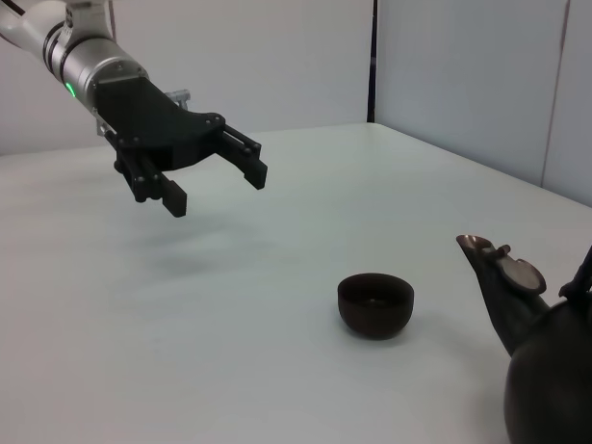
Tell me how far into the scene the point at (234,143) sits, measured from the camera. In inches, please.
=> 18.9 in.
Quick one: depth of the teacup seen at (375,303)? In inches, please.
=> 16.1 in.
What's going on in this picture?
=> A robot arm with a black two-fingered gripper reaches over a white table that holds a small dark brown bowl, with part of another black gripper at the right edge.
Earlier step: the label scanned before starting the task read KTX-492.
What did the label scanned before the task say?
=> KTX-492
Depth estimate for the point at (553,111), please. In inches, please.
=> 26.4 in.
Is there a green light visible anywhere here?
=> Yes, on the robot arm.
